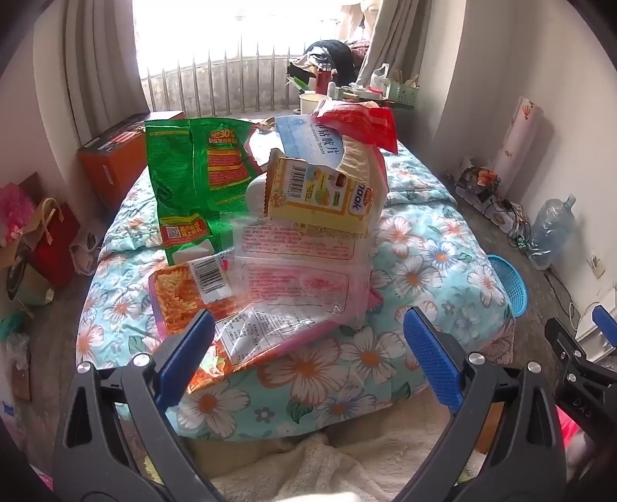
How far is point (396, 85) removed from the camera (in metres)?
1.076

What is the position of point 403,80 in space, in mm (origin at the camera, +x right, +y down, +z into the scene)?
(618, -1102, 1210)

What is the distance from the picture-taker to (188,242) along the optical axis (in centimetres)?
25.6

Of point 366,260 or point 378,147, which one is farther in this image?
point 378,147

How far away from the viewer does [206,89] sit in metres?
1.781

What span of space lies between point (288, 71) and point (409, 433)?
2.140m

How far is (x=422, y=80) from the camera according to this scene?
1.116 m

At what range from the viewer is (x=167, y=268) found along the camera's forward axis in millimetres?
220

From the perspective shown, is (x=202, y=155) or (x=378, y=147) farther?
(x=202, y=155)

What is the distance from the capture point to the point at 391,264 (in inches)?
11.06

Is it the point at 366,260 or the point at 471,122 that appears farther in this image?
the point at 471,122

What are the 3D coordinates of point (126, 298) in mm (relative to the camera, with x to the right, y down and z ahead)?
(-225, 65, 220)

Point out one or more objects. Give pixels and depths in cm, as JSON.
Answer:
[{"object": "green snack bag", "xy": [193, 181], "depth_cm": 29.0}, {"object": "orange noodle packet", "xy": [181, 305], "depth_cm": 20.4}, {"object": "red wrapper", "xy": [362, 119], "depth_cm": 24.8}, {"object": "yellow biscuit packet", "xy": [316, 193], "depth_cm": 19.6}, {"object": "quilt", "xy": [424, 255], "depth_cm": 28.8}]

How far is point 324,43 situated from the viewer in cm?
127.3

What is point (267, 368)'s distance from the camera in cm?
19.0

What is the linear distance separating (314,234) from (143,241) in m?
0.253

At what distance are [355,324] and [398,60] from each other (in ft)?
5.383

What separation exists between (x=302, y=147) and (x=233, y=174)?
14.5cm
